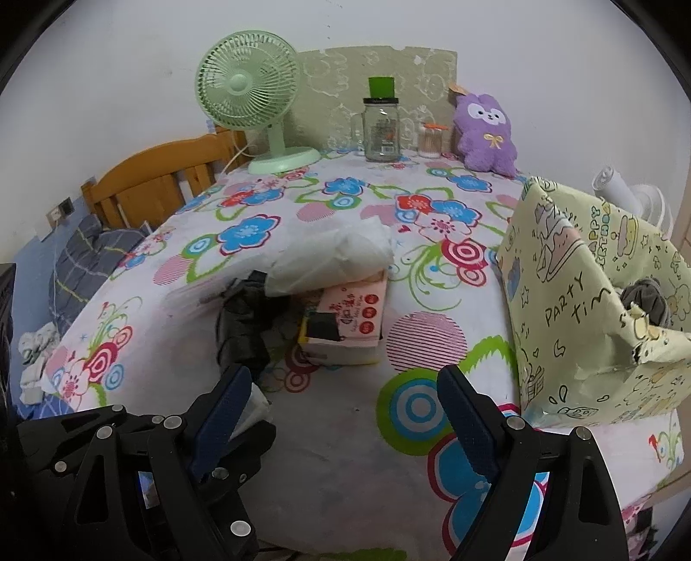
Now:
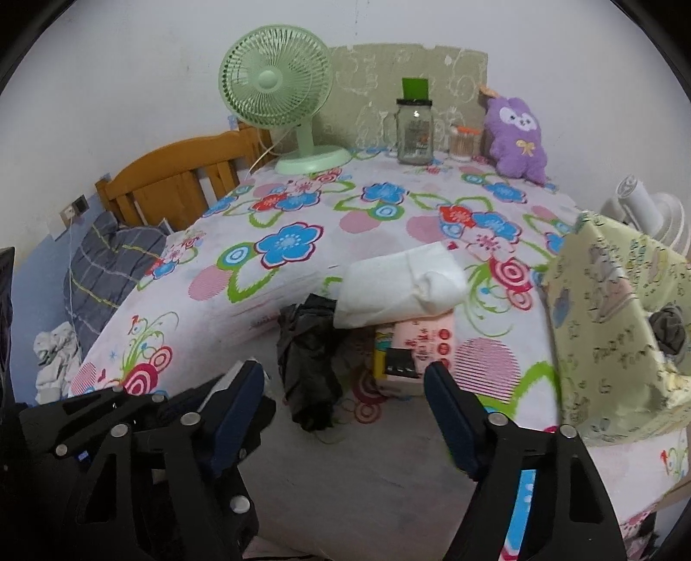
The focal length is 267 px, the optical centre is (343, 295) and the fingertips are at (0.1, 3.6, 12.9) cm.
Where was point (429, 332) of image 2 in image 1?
[356, 297]
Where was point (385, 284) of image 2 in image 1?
[310, 251]
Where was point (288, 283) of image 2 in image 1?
[240, 266]
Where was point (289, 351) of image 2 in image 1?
[221, 317]
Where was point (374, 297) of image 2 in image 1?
[299, 265]
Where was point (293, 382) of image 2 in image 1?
[221, 344]
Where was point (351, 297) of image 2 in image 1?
[279, 266]
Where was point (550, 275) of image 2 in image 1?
[503, 248]
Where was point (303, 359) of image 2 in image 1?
[230, 322]
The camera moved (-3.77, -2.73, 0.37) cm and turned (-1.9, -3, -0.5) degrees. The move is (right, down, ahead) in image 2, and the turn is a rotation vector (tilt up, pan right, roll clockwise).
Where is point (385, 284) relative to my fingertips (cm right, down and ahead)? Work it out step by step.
In image 1: (310, 251)
Lens distortion: small
With the camera's turn undone = (310, 251) rotated by (1.9, 3, 0.5) degrees = (324, 242)
Parallax in x = 324 - 385 = -61 px
Pixels from centre = 324 - 343 = -19 px
Depth = (focal length * move right - pixels from centre * move ahead) / parallax = (267 * (-3.77) - (-19) * 0.37) / (-61) = (-1006.59 - (-7.03)) / (-61) = -999.56 / (-61) = 16.4 cm
Right of the camera = (x - centre x) * depth / focal length = (385 - 343) * 16.4 / 267 = 2.6 cm
Down from the camera = (y - centre y) * depth / focal length = (284 - 295) * 16.4 / 267 = -0.7 cm
Offset = (right, down, depth) - fingertips = (2.6, -0.7, 16.4) - (0.1, 3.6, 12.9) = (2.5, -4.3, 3.5) cm
Is that point where the fingertips would close? no
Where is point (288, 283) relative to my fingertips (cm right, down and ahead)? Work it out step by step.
In image 1: (240, 266)
Lens distortion: too large to triangulate
Estimated depth ~ 26.2 cm
Right of the camera = (x - centre x) * depth / focal length = (288 - 343) * 26.2 / 267 = -5.4 cm
Down from the camera = (y - centre y) * depth / focal length = (283 - 295) * 26.2 / 267 = -1.2 cm
Offset = (right, down, depth) - fingertips = (-5.4, -1.2, 26.2) - (0.1, 3.6, 12.9) = (-5.5, -4.8, 13.3) cm
Is that point where the fingertips would close? no
